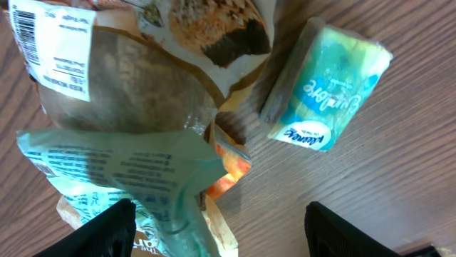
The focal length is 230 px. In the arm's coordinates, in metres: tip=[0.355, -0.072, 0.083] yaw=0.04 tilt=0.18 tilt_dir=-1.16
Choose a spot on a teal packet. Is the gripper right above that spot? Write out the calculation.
Teal packet: at (338, 63)
Going straight down, the gripper lands at: (218, 106)
Offset right in the image ~ 0.065 m
Offset up in the image ~ 0.040 m
Image right, in the arm's axes = (cos(yaw), sin(yaw)) = (cos(0.04), sin(0.04)) = (0.999, 0.040)
Image up, in the arm's axes = (-sin(yaw), cos(yaw)) = (-0.040, 0.999)
Move = offset right * image right + offset up * image up = 0.065 * (0.999, 0.040) + 0.040 * (-0.040, 0.999) = (0.063, 0.043) m
Goal = tip + move = (0.355, -0.072) + (0.063, 0.043) = (0.418, -0.029) m
Distance to move = sqrt(0.063**2 + 0.043**2) = 0.076 m
Lined up (within 0.02 m)? 0.076 >= 0.02, so no
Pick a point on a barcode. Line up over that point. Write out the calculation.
Barcode: at (24, 17)
Going straight down, the gripper lands at: (218, 106)
Offset right in the image ~ -0.083 m
Offset up in the image ~ 0.065 m
Image right, in the arm's axes = (cos(yaw), sin(yaw)) = (cos(0.04), sin(0.04)) = (0.999, 0.040)
Image up, in the arm's axes = (-sin(yaw), cos(yaw)) = (-0.040, 0.999)
Move = offset right * image right + offset up * image up = -0.083 * (0.999, 0.040) + 0.065 * (-0.040, 0.999) = (-0.086, 0.062) m
Goal = tip + move = (0.355, -0.072) + (-0.086, 0.062) = (0.269, -0.010) m
Distance to move = sqrt((-0.086)**2 + 0.062**2) = 0.106 m
Lined up already (within 0.02 m)? 0.106 >= 0.02, so no
